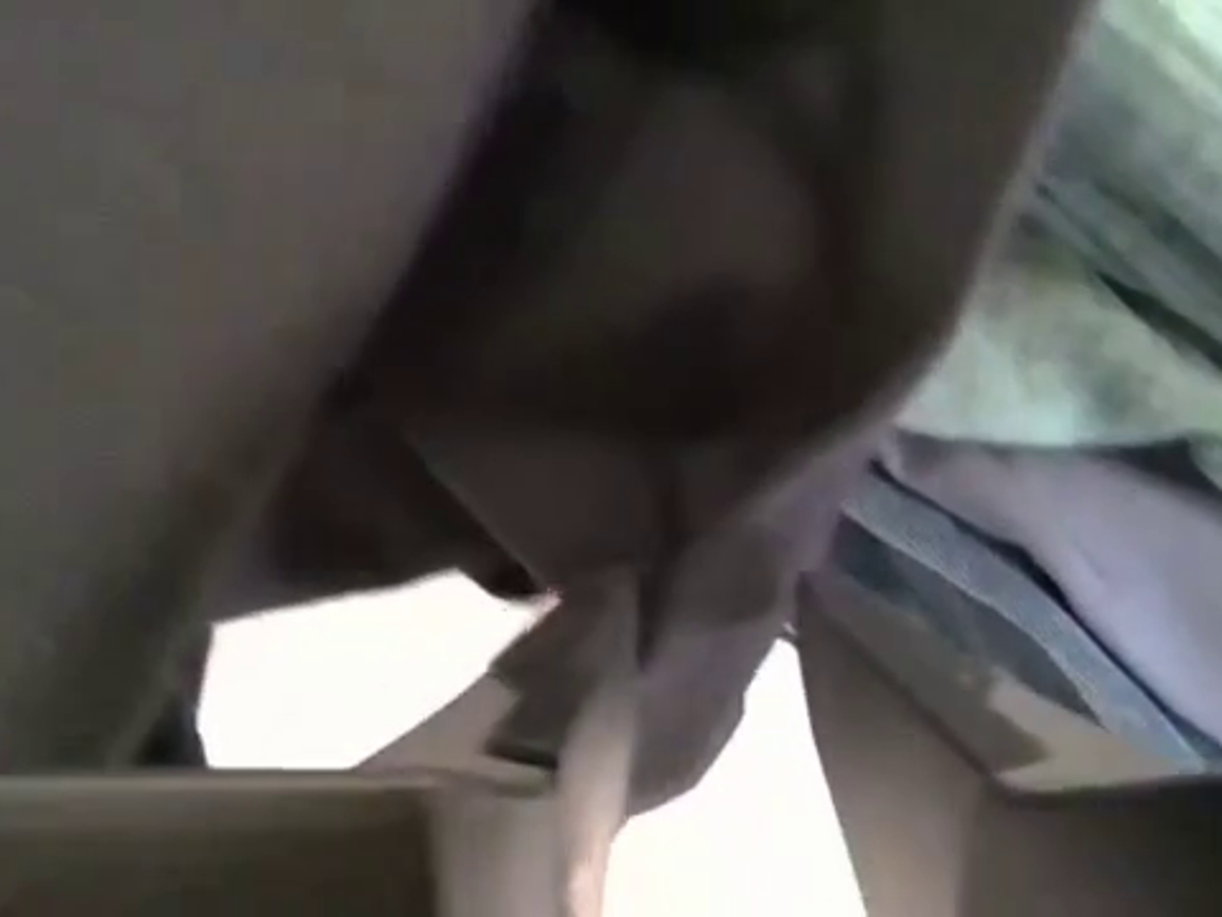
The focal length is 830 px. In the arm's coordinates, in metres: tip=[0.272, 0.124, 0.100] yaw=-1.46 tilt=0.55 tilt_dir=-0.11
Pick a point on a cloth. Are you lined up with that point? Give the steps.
Cloth: pixel (1220, 620)
Going straight down, the gripper lands at: (712, 601)
Offset right in the picture ≈ 0.104 m
Offset up in the picture ≈ -0.004 m
Picture right, in the arm's axes = (cos(yaw), sin(yaw)) = (cos(-1.46), sin(-1.46)) = (0.111, -0.994)
Picture up, in the arm's axes = (-sin(yaw), cos(yaw)) = (0.994, 0.111)
Move = offset right × picture right + offset up × picture up = 0.104 × (0.111, -0.994) + (-0.004) × (0.994, 0.111) = (0.008, -0.104) m
Goal = tip + move = (0.272, 0.124) + (0.008, -0.104) = (0.280, 0.020) m
Length of the move = √(0.008² + (-0.104)²) = 0.104 m
Lined up (within 0.02 m)? 0.104 ≥ 0.02, so no
